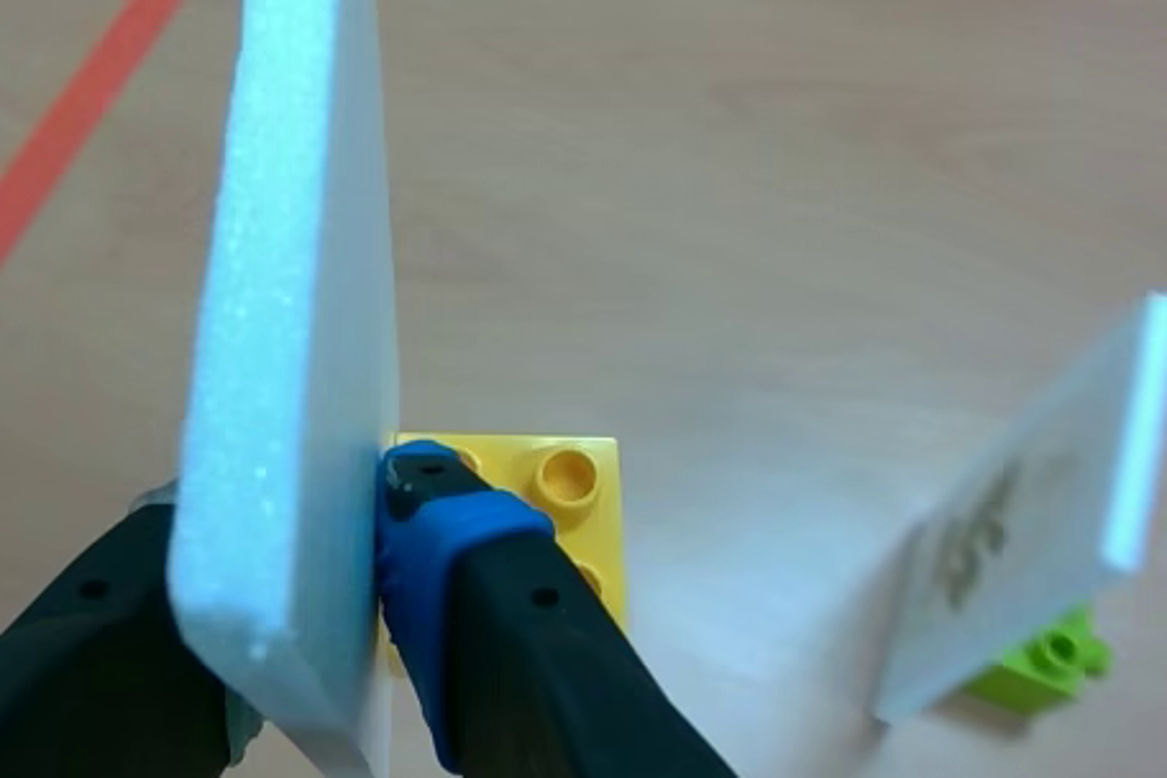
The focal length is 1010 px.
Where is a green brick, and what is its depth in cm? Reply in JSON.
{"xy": [1047, 658], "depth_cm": 23.3}
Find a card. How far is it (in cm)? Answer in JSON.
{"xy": [295, 282], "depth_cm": 7.3}
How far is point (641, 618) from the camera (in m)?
0.27
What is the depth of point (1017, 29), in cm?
38.4
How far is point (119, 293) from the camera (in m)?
0.32
